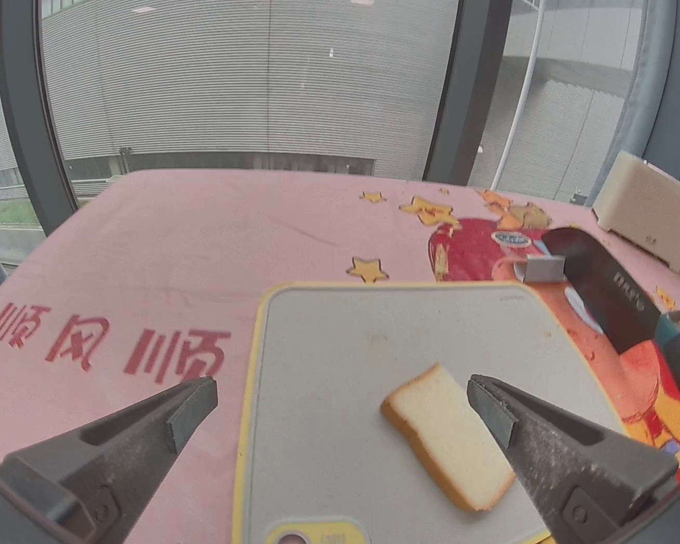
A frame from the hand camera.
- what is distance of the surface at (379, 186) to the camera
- 42.5 cm.
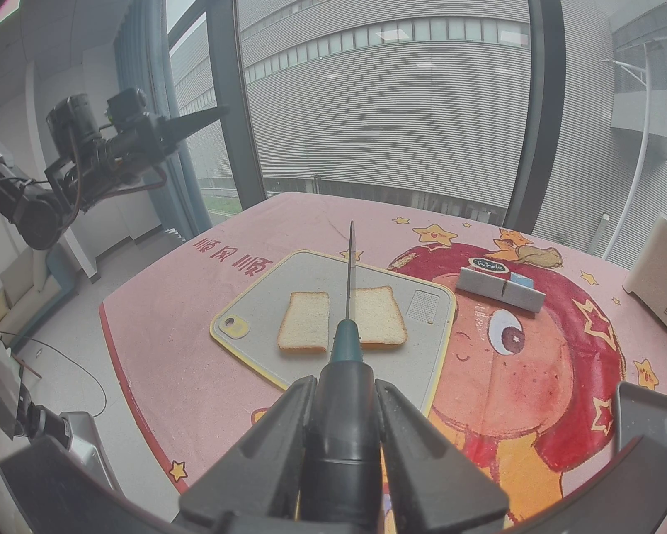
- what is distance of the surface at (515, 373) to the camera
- 15.9 cm.
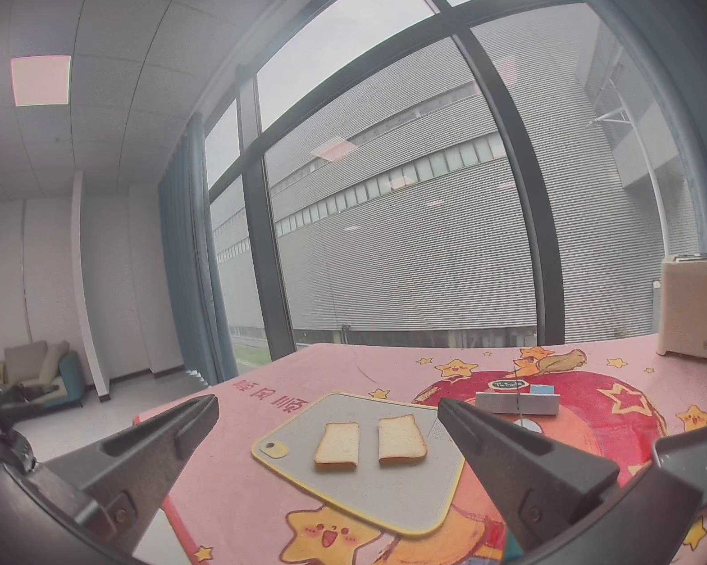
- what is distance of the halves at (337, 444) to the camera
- 25.7 cm.
